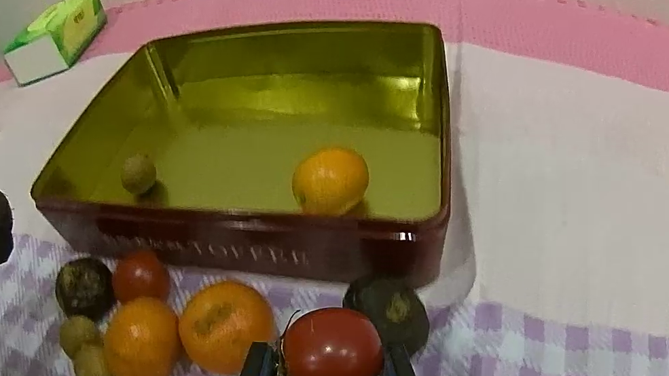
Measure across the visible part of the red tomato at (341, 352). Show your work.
Real size ≈ 2.7 cm
Edge pixels: (284, 363), (381, 346)
Size in pixels = sqrt((381 - 284)^2 + (363 - 346)^2) = 98 px
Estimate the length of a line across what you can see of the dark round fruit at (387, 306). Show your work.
Real size ≈ 3.9 cm
Edge pixels: (359, 279), (425, 342)
Size in pixels = sqrt((425 - 359)^2 + (342 - 279)^2) = 91 px
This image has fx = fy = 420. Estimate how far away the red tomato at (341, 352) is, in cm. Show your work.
Depth = focal length * real size / size in pixels = 420 * 2.7 / 98 = 11.6 cm
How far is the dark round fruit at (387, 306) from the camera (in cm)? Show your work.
Depth = focal length * real size / size in pixels = 420 * 3.9 / 91 = 18.0 cm
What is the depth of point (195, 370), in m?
0.189
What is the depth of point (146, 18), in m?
0.452
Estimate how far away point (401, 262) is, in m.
0.182
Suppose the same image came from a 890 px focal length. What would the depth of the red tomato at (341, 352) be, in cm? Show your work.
Depth = focal length * real size / size in pixels = 890 * 2.7 / 98 = 24.5 cm
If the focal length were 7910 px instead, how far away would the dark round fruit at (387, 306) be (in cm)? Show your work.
Depth = focal length * real size / size in pixels = 7910 * 3.9 / 91 = 339.0 cm
